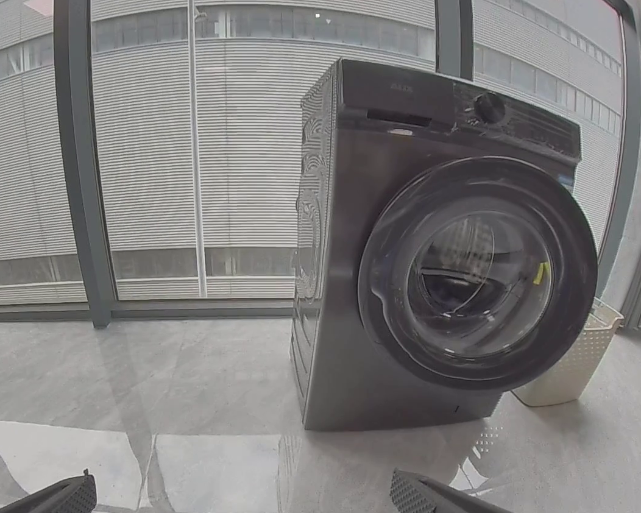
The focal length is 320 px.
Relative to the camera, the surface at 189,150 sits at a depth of 1.165 meters.
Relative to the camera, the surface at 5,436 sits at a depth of 0.485 meters.
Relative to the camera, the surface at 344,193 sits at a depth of 0.577 meters.
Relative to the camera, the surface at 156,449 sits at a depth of 0.606 meters.
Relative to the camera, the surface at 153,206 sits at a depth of 1.188 meters.
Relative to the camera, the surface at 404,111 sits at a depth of 0.544 meters.
